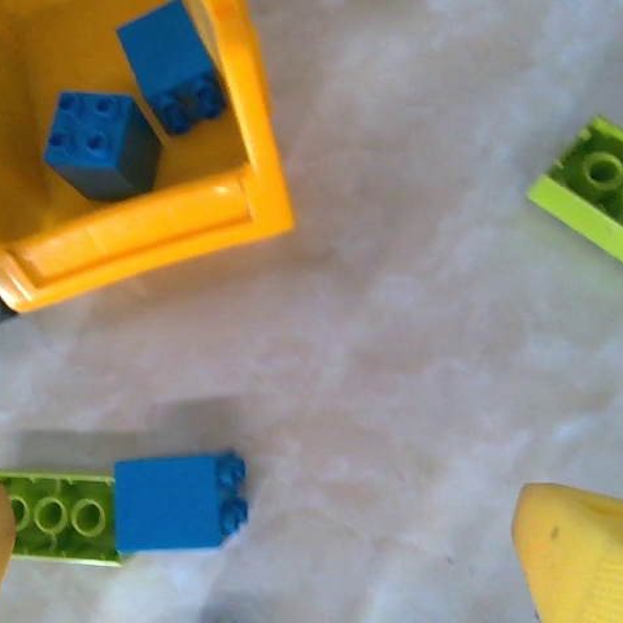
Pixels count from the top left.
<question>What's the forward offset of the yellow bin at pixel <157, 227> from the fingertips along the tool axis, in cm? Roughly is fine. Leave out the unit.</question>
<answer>12</answer>
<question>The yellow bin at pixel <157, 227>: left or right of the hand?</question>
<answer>left</answer>
